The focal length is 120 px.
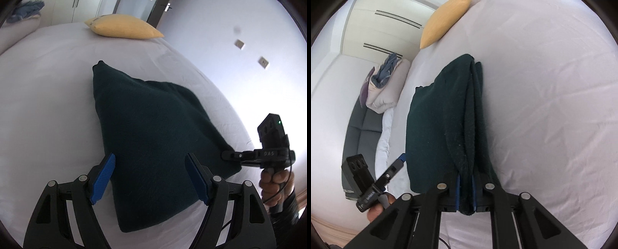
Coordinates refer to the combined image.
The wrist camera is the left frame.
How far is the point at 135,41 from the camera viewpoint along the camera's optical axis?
1.791 ft

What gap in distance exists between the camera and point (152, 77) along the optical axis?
0.358 meters

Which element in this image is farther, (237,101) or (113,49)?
(237,101)

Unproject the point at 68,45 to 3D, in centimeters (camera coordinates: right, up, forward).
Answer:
(-34.4, 34.2, 32.4)

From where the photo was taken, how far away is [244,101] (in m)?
1.157

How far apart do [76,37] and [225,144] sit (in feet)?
2.529

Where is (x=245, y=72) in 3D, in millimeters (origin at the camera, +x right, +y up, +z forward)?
(1221, 687, 1029)

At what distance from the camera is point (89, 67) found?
10.93 inches

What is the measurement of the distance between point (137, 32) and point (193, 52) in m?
1.487

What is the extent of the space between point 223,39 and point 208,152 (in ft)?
5.879

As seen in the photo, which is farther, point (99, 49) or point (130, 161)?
point (99, 49)

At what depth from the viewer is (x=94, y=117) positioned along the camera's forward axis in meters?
0.194

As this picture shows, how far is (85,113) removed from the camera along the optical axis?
0.630 feet

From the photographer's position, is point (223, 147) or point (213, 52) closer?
point (223, 147)

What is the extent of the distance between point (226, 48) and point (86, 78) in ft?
5.792

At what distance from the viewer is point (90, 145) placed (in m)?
0.163

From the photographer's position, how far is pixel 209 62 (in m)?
1.414
